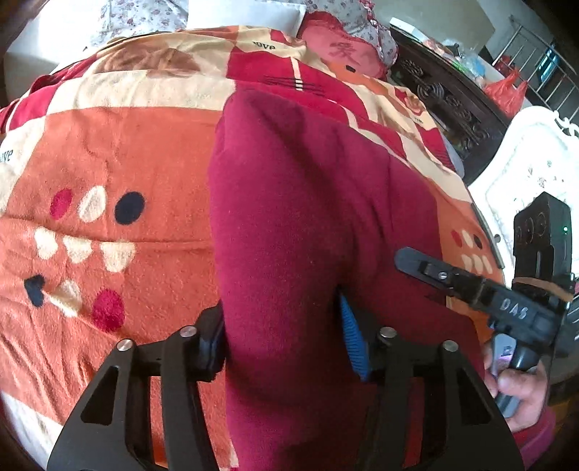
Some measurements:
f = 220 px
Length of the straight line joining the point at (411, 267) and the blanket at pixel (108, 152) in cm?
27.9 centimetres.
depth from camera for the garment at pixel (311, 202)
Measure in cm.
11.8 centimetres.
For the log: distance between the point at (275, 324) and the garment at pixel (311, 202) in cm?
6.5 centimetres.
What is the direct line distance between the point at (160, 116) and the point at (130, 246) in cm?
13.6 centimetres.
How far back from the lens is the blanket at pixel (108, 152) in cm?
15.4 centimetres.
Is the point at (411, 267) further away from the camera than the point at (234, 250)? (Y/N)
Y.
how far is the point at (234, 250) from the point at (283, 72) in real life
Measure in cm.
39.0 centimetres.
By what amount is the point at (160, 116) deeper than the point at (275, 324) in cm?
9.0 centimetres.
